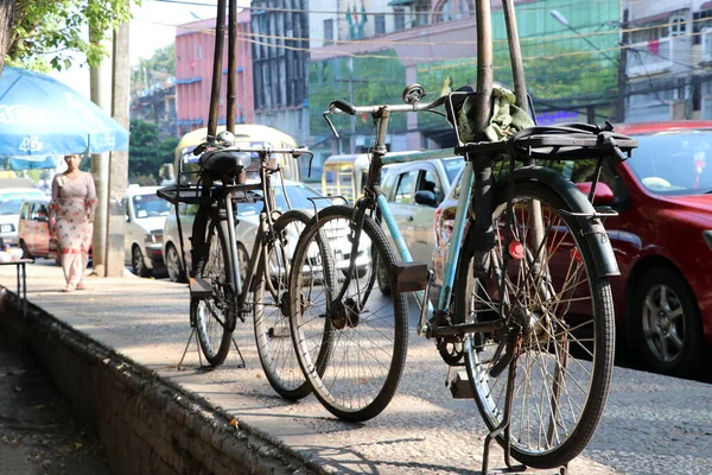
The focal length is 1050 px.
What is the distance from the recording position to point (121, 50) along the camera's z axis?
1605 cm

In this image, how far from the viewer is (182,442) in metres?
5.28

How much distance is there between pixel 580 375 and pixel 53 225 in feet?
34.3

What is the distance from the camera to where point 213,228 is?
20.9 feet

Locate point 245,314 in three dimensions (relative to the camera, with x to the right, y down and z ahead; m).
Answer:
(-0.61, 0.42, 5.80)

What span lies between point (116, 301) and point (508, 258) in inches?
338

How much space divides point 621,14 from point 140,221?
36419mm

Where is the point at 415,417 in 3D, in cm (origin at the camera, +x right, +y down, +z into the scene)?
(27, 80, 465)

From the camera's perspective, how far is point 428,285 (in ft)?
13.4

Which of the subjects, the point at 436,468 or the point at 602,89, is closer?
the point at 436,468

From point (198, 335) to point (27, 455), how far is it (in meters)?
1.99

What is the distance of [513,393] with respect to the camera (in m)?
3.55

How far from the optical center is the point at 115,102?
52.6 feet

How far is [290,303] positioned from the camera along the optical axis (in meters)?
5.01

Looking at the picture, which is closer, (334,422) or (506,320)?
(506,320)

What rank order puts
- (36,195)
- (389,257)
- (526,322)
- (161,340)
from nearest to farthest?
(526,322)
(389,257)
(161,340)
(36,195)

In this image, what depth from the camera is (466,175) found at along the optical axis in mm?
3861

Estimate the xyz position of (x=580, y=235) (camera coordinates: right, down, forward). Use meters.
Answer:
(0.69, -0.01, 3.22)

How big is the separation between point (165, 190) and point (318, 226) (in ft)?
6.27

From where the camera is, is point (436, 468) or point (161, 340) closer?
point (436, 468)

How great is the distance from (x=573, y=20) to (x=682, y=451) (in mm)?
52138

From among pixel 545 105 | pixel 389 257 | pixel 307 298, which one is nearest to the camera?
pixel 389 257

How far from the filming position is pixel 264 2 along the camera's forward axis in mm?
77688
